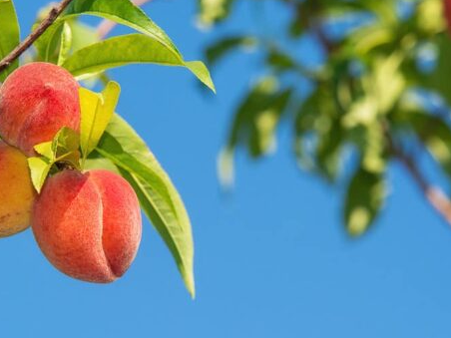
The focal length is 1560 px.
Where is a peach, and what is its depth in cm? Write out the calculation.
Position in the image: (88, 224)
Opposite edges: (58, 172), (119, 276)
Span in the image = sqrt((119 - 58)**2 + (276 - 172)**2) = 121 px
Real span ~ 6.3 cm
Distance from the camera = focal length * real span / span in the image = 1560 * 6.3 / 121 = 81.2 cm
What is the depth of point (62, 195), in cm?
81.6
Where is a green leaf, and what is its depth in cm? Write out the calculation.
Position in the image: (153, 192)
Opposite edges: (113, 119), (193, 296)
Span in the image = sqrt((193 - 113)**2 + (296 - 119)**2) = 194 px
Real span ~ 11.0 cm
Distance from the camera = focal length * real span / span in the image = 1560 * 11.0 / 194 = 88.5 cm
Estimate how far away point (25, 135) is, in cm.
81.2
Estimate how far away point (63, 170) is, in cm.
83.5
